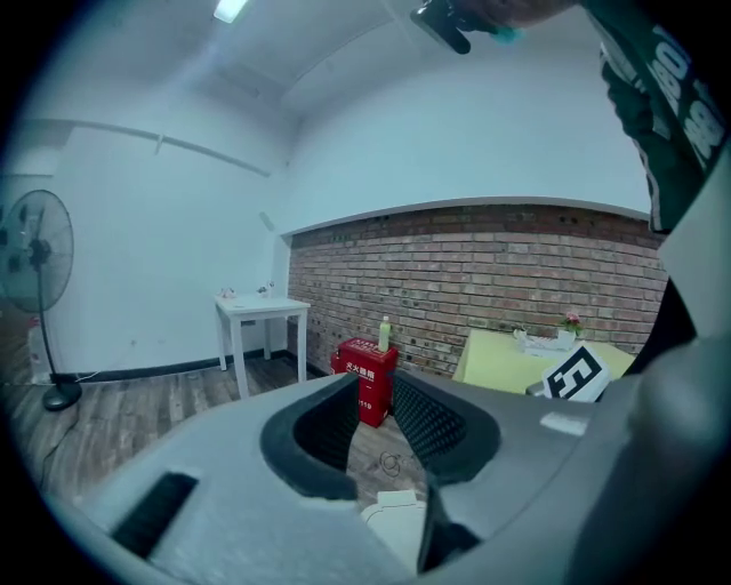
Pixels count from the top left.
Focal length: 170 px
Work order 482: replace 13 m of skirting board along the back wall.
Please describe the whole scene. A fisheye view past a gripper's dark, textured fingers shows a room with white upper walls, a brick section and a wooden plank floor. A fan stands on the left, with a small white table near the corner and a red box with a bottle on top in the middle. On the right are a table with a yellow-green covering and part of a person's dark sleeve with white lettering.
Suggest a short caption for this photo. Gripper's view of a brick-walled room
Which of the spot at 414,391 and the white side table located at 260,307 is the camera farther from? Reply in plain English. Out of the spot at 414,391 and the white side table located at 260,307, the one further from the camera is the white side table located at 260,307.
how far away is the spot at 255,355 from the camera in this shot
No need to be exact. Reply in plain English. The camera sees the spot at 255,355 at a depth of 1664 millimetres.
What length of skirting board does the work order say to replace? 13 m
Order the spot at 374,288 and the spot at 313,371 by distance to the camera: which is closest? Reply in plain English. When the spot at 374,288 and the spot at 313,371 are compared by distance to the camera, the closer is the spot at 374,288.
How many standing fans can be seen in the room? There is one standing fan.
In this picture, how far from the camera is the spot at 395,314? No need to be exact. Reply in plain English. The photo places the spot at 395,314 at a depth of 1098 millimetres.
